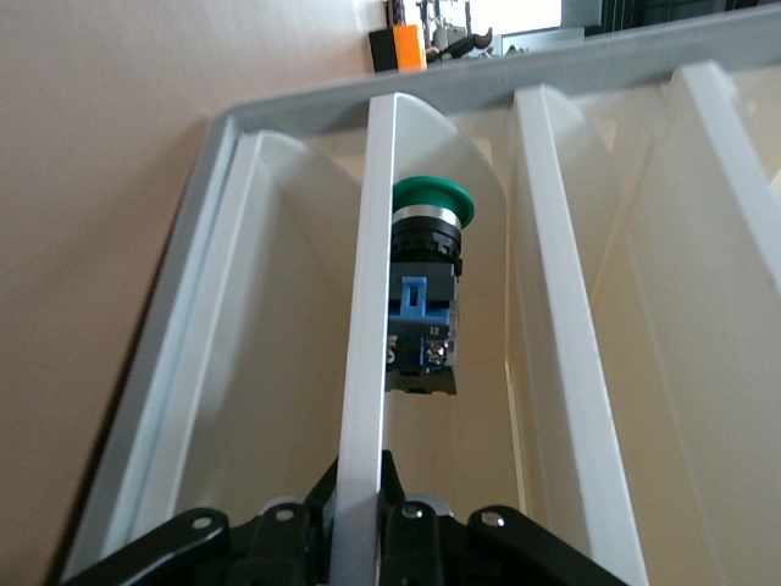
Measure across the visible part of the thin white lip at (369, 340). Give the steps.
Real span ~ 1.2 cm
Edge pixels: (347, 339), (386, 341)
Span in pixels = sqrt((386 - 347)**2 + (341 - 339)**2) = 39 px
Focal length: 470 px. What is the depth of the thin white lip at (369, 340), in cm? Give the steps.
Depth = focal length * real span / span in pixels = 470 * 1.2 / 39 = 14.5 cm
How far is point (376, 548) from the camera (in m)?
0.119
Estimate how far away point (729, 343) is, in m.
0.172
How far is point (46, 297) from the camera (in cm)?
13.5
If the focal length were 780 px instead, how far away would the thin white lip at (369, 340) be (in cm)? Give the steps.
Depth = focal length * real span / span in pixels = 780 * 1.2 / 39 = 24.0 cm
